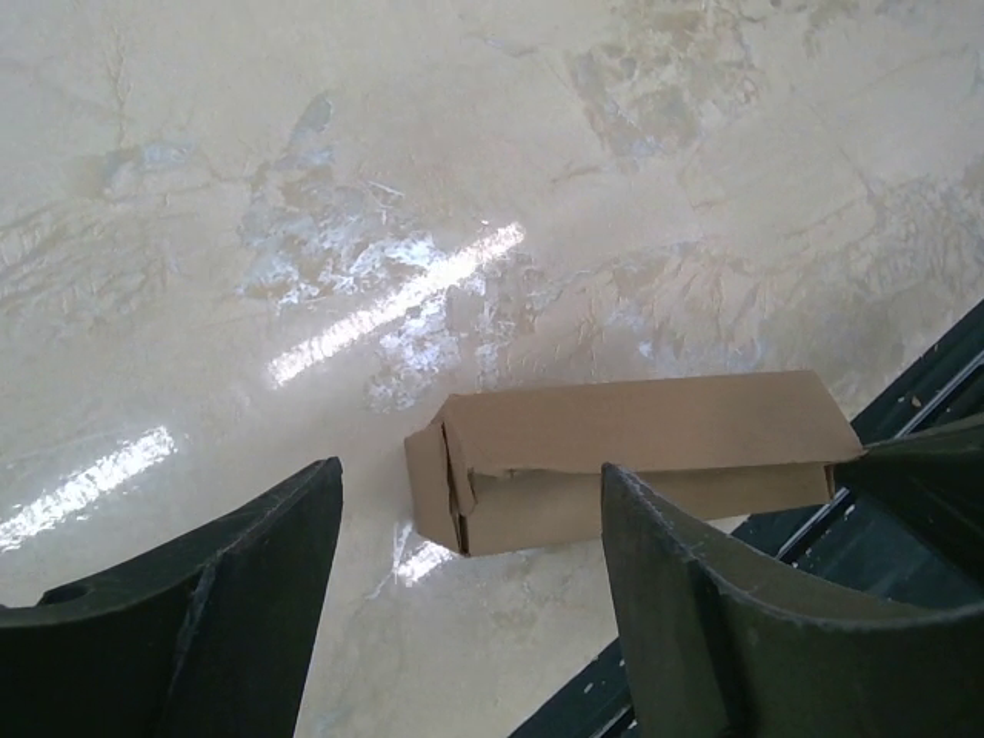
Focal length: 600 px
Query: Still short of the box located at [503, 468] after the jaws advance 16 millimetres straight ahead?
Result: yes
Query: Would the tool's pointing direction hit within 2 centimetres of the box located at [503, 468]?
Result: no
